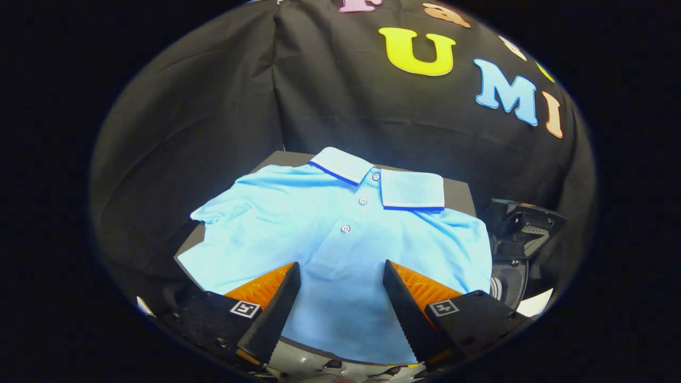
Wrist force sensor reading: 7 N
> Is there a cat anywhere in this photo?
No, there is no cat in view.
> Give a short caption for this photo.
Gripper above a pale blue polo shirt
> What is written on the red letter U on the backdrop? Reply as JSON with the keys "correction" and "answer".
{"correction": "The letter U is yellow, not red.", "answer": "No writing can be seen on it."}
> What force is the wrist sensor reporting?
The wrist sensor is reporting 7 N.
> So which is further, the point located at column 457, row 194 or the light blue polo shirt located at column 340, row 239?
The point located at column 457, row 194 is the farther one.
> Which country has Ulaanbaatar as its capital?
Ulaanbaatar is the capital of Mongolia.
